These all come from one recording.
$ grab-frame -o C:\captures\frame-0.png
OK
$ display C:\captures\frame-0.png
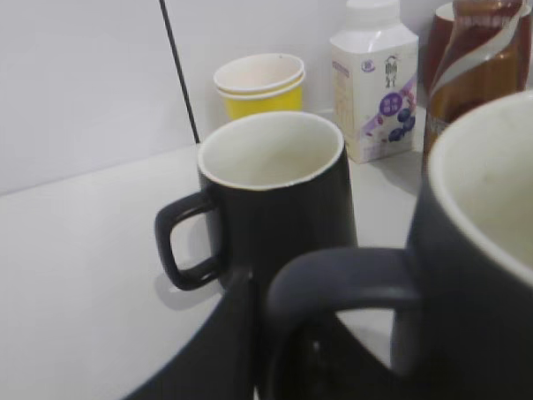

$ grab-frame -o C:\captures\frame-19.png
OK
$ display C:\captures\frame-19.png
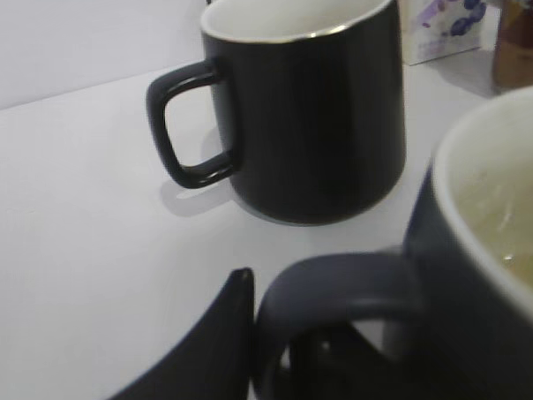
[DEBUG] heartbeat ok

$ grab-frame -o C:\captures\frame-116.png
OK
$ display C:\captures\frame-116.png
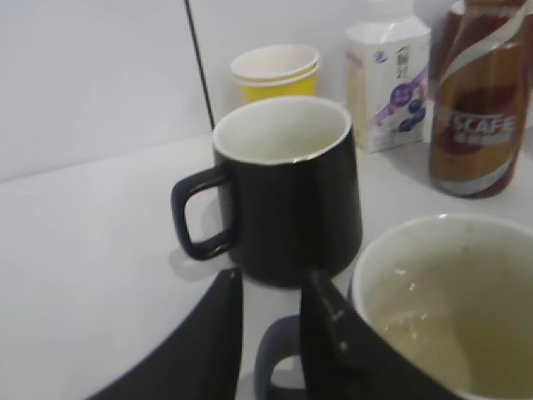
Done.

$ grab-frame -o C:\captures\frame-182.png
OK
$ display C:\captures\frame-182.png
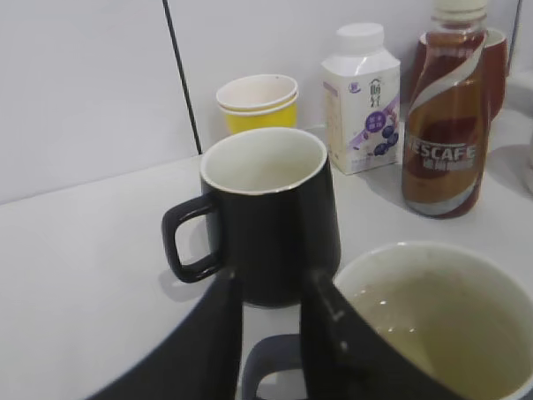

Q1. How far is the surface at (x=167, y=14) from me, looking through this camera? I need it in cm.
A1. 39.1

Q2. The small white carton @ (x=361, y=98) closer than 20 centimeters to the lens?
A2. No

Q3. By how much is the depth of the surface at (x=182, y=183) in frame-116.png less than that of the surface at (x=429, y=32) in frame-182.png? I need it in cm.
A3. 5.2

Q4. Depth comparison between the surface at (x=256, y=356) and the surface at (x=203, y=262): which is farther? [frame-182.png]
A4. surface at (x=203, y=262)

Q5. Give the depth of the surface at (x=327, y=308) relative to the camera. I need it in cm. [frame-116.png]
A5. 9.4

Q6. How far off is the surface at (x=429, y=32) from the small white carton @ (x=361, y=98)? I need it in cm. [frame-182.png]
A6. 8.7

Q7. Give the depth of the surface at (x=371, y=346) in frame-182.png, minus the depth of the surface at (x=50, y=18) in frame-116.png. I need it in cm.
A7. -27.2

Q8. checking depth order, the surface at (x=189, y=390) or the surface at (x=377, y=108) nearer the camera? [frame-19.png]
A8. surface at (x=189, y=390)

